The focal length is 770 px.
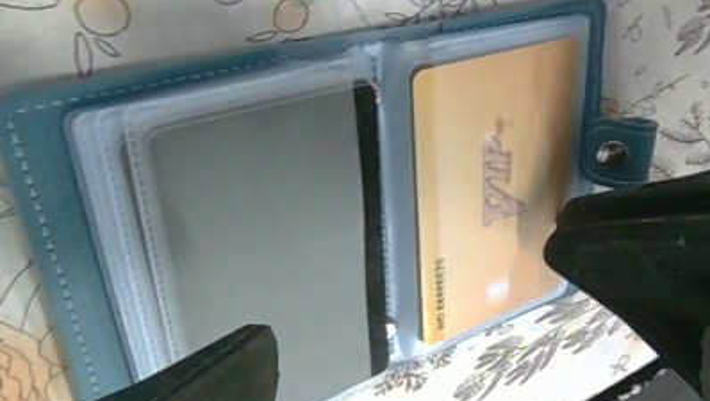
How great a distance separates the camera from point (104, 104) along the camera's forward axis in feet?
0.55

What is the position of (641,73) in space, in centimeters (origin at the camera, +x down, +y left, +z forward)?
(-4.2, -9.4, 24.2)

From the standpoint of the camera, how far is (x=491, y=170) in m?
0.21

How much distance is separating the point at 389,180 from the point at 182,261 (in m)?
0.05

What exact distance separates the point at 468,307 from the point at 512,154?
0.161 ft

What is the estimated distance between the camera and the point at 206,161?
17.9 centimetres

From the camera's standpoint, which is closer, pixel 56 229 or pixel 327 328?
pixel 56 229

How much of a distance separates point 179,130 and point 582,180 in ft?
0.41

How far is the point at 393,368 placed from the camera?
0.23 meters

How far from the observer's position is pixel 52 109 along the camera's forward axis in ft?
0.55

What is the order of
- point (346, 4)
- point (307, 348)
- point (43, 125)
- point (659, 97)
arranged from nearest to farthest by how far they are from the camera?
point (43, 125)
point (346, 4)
point (307, 348)
point (659, 97)

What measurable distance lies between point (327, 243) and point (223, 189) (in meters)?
0.03

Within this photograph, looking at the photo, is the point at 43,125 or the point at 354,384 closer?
the point at 43,125

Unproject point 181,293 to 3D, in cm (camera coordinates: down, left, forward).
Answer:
(2.2, 3.9, 18.8)

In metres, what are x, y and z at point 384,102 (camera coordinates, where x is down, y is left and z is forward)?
(-0.024, -0.008, 0.191)

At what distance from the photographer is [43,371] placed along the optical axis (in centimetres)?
18.9

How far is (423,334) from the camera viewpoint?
22.7 cm

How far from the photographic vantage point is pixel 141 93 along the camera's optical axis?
0.563 feet

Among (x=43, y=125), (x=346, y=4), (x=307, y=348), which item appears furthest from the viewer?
(x=307, y=348)

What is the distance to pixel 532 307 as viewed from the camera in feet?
0.82

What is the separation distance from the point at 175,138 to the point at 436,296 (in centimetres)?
8.8

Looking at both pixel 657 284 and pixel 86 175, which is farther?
pixel 657 284

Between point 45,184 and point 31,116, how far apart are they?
1.4 centimetres
